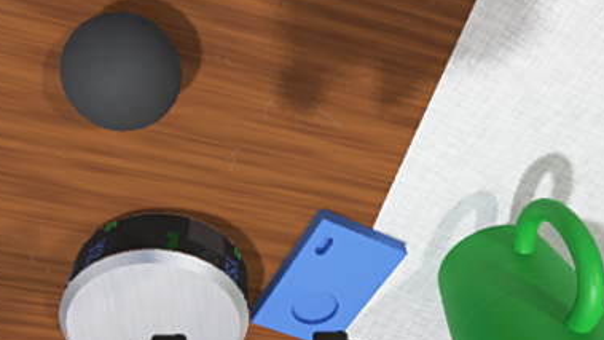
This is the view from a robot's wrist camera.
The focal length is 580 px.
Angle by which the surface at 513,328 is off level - 88°
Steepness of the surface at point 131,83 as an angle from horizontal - 22°
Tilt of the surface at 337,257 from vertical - 90°
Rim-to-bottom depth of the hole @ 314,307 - 0.004 metres
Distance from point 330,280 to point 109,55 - 0.158 metres
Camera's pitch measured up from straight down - 32°
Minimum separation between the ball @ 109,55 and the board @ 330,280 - 0.091 metres
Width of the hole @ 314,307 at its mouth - 0.025 metres
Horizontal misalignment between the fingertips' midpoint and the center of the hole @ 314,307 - 0.124 metres
